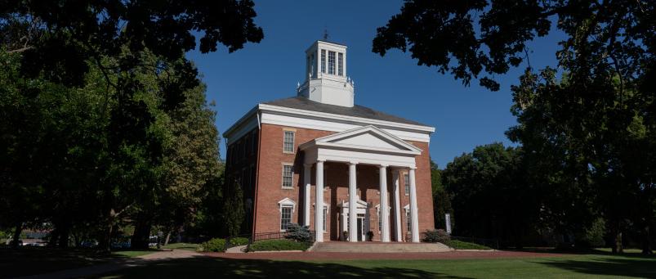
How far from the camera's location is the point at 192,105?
35406mm

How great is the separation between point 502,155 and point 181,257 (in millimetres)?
39045

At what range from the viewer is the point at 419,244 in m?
32.6

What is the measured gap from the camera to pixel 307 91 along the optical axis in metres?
43.7

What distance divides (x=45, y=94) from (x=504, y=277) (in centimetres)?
1979

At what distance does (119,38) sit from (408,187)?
31906mm

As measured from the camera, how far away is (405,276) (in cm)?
1409

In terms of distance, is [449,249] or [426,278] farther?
[449,249]

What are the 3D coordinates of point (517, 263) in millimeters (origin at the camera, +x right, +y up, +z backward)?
(8973, -5840, -20984)

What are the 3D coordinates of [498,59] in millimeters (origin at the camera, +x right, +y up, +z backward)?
(3946, 1850, -10242)

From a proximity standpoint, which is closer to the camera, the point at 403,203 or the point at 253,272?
the point at 253,272

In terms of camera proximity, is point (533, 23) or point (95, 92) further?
point (95, 92)

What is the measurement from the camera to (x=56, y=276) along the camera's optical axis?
13.6 meters

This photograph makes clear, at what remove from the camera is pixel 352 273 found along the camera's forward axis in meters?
14.4

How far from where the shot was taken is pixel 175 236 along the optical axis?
7244 cm

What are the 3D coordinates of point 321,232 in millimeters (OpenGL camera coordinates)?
(-469, -6678, -31781)

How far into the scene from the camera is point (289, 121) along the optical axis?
3578 cm

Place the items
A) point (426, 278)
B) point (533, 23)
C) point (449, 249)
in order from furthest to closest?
point (449, 249) > point (426, 278) > point (533, 23)

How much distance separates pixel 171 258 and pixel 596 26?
20.2m

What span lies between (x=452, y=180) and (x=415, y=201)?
69.4 ft

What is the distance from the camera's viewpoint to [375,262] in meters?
21.0

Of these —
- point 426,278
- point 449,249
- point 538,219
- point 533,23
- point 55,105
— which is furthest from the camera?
point 538,219

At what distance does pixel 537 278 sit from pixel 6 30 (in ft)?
82.0
